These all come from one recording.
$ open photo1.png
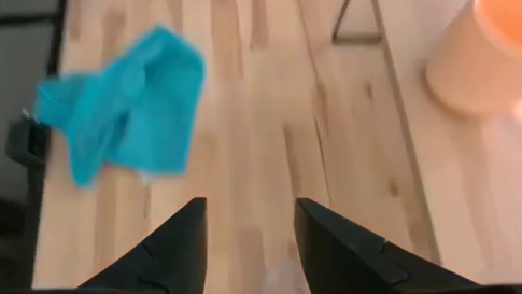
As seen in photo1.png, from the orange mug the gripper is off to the left.
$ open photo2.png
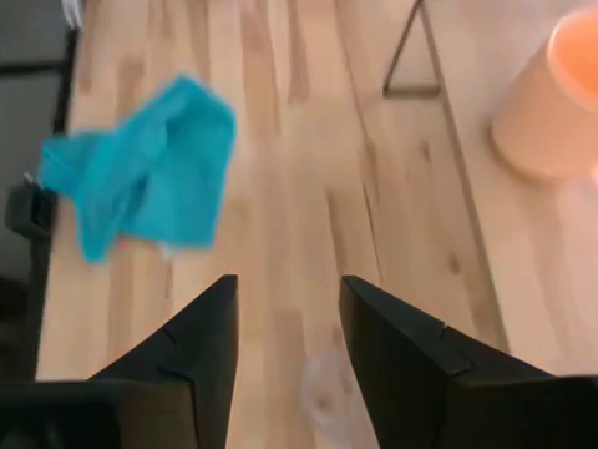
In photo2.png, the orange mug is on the right.
